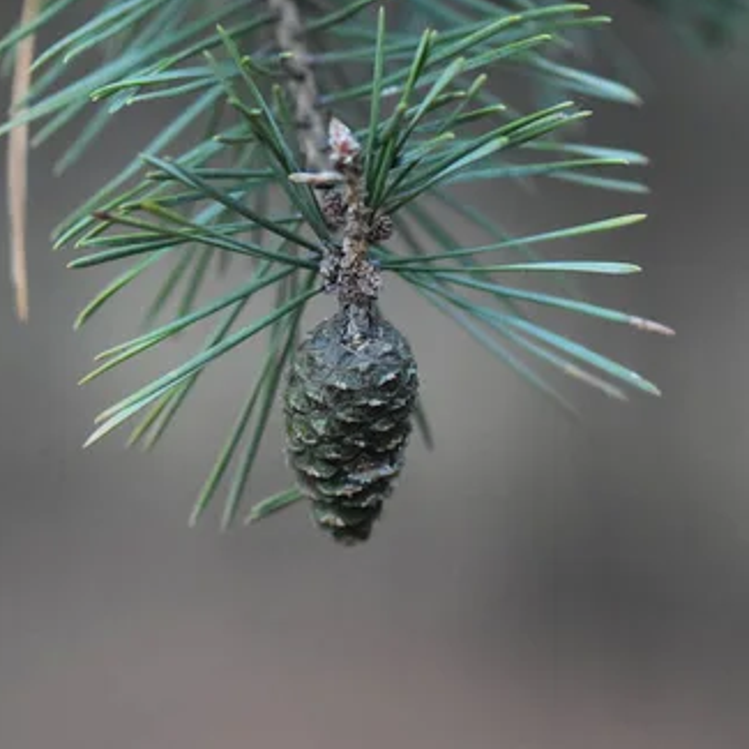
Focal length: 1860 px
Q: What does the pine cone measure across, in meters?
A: 0.020 m
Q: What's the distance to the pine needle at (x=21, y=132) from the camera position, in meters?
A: 0.345 m
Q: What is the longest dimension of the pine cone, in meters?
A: 0.037 m
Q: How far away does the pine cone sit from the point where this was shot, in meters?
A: 0.294 m
